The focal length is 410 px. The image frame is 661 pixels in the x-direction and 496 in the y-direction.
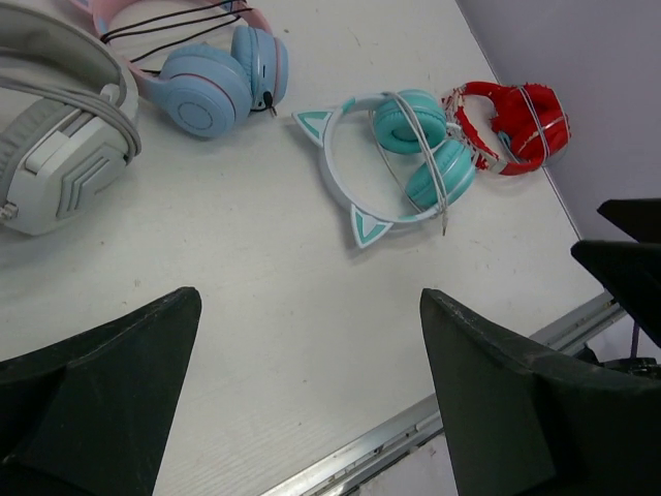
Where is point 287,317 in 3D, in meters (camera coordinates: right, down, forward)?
(-0.034, 0.065, 0.398)

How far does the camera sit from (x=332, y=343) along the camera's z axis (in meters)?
0.409

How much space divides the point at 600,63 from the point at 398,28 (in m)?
0.322

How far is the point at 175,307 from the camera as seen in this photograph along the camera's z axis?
0.128 metres

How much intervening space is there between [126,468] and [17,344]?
0.889ft

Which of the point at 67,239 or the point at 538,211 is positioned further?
the point at 538,211

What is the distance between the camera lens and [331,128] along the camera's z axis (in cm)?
46.1

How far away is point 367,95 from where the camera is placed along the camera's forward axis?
484 mm

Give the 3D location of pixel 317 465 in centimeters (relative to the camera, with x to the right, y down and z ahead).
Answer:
(-0.5, 19.3, 36.4)

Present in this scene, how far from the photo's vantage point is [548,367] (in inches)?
3.01

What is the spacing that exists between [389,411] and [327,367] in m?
0.081

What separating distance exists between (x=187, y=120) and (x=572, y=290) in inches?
22.74

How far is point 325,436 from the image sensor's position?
0.376m

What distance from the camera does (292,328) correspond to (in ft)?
1.301

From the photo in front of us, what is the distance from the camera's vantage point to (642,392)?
47mm

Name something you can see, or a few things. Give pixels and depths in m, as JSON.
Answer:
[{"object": "headphones", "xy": [438, 174], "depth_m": 0.458}]

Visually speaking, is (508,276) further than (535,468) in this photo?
Yes

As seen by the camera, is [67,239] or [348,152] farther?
[348,152]
